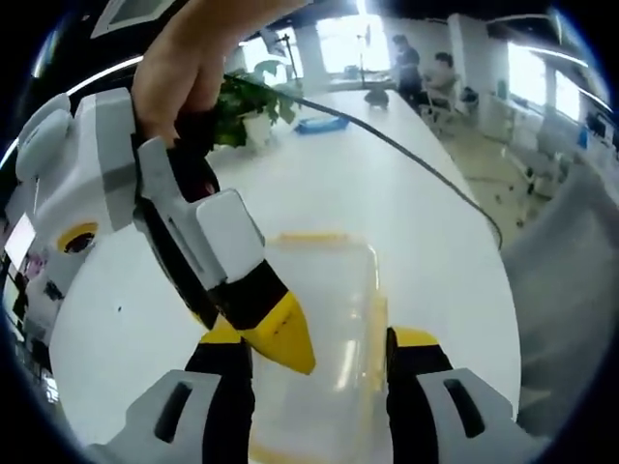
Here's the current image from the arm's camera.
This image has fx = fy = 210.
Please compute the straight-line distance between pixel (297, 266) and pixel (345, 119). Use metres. The distance is about 0.559 m.
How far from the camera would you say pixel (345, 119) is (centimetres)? Pixel (345, 119) sits about 60.3 cm away.
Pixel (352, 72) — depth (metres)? 2.498 m.
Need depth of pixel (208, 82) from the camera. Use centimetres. I'd say 7.6 cm.
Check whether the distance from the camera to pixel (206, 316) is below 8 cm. Nope.
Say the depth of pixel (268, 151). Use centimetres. Looks like 56.1 cm.
